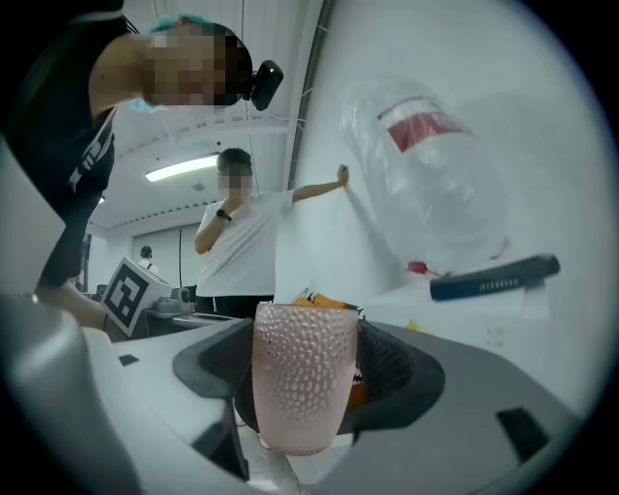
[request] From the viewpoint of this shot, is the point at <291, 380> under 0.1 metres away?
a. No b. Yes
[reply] b. Yes
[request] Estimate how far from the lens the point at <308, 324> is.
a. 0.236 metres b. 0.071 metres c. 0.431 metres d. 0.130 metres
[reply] b. 0.071 metres
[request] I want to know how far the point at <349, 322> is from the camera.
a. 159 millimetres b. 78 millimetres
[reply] b. 78 millimetres
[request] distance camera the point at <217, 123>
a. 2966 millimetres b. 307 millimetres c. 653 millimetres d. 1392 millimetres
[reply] d. 1392 millimetres
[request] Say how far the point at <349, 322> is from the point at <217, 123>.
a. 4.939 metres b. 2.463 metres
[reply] b. 2.463 metres
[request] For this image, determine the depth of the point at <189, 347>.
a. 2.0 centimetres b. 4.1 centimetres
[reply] b. 4.1 centimetres
